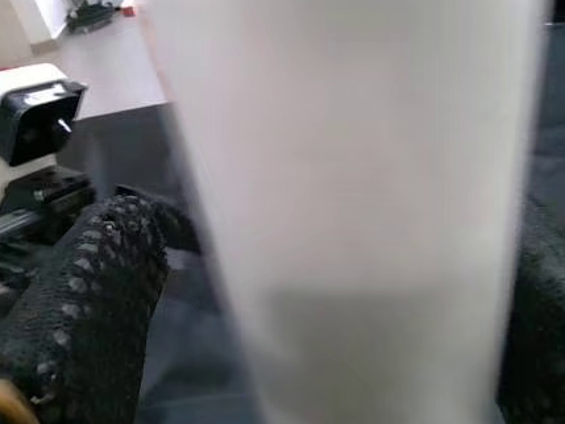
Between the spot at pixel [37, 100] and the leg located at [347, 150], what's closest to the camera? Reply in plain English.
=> The leg located at [347, 150] is in front.
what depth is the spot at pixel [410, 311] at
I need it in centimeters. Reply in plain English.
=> The camera is 6.3 cm from the spot at pixel [410, 311].
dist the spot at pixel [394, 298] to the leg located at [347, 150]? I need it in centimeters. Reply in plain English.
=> They're about 1.8 cm apart.
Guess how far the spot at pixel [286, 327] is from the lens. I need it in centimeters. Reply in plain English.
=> It's roughly 6.9 cm from the lens.
